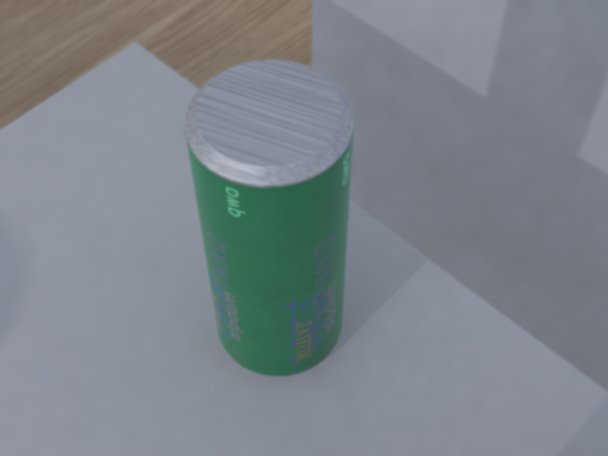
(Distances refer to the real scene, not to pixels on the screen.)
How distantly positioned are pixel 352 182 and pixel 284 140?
0.458m

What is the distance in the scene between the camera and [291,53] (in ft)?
5.645

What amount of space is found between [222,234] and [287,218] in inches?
1.06

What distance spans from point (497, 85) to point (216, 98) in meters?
0.294

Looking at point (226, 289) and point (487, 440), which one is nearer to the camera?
point (226, 289)

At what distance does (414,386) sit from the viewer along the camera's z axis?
37.6cm

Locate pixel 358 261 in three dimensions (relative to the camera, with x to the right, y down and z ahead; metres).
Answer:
(0.025, 0.015, 0.412)

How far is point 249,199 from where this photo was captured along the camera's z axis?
27.8 cm

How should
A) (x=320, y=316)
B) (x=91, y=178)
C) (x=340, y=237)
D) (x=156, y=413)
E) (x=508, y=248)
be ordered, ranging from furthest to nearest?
(x=508, y=248) → (x=91, y=178) → (x=156, y=413) → (x=320, y=316) → (x=340, y=237)

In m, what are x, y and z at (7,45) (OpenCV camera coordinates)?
(-0.562, -0.346, 1.737)

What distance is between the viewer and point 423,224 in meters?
0.695

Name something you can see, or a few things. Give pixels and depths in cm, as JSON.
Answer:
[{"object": "can", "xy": [274, 210], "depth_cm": 28.2}]

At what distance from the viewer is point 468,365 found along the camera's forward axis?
38.2cm

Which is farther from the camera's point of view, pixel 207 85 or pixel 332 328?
pixel 332 328

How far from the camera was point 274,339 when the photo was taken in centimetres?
34.8

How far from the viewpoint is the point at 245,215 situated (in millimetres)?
286

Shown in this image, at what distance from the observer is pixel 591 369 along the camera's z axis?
0.651 m

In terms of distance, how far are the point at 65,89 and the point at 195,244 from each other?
0.123 metres
